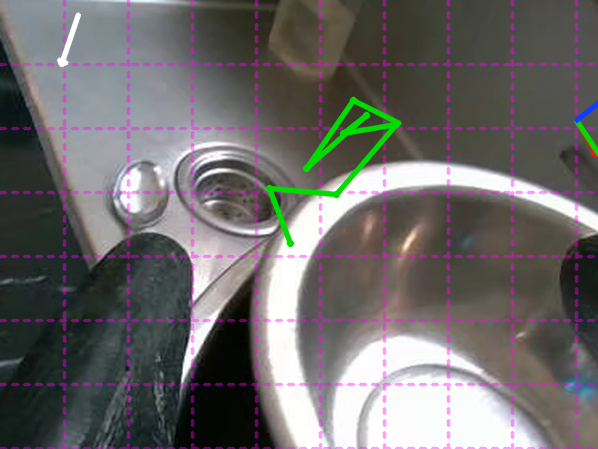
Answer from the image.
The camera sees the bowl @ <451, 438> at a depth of 6.0 inches.
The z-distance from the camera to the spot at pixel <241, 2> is 26.4 inches.
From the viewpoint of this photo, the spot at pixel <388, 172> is 5.6 inches away.
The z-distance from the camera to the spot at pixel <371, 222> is 5.4 inches.
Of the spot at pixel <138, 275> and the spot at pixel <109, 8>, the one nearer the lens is the spot at pixel <138, 275>.
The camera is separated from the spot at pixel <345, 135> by 24.4 inches.
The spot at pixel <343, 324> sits 5.6 inches from the camera.
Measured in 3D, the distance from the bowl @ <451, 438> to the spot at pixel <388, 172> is 2.7 inches.
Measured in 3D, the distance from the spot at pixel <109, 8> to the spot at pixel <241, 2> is 5.1 inches.
